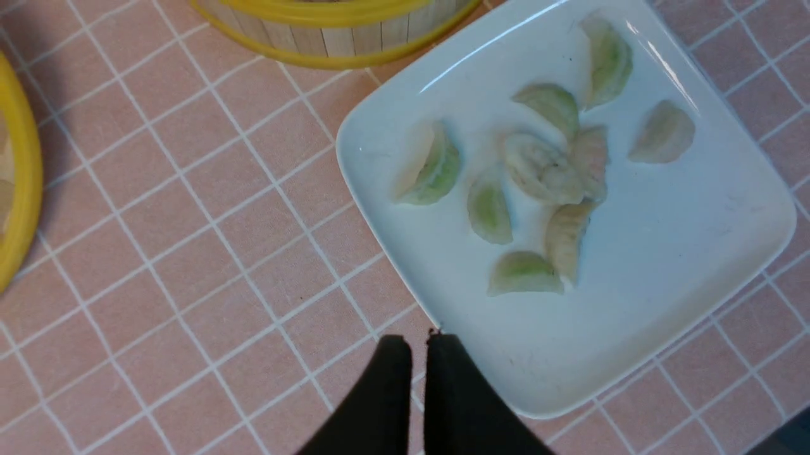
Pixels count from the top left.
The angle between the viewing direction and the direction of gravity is 8 deg.
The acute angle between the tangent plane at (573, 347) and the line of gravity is 84 deg.
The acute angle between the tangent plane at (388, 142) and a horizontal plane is 18 deg.
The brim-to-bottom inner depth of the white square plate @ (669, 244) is 0.016 m.
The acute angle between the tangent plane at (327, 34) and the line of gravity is 0 deg.
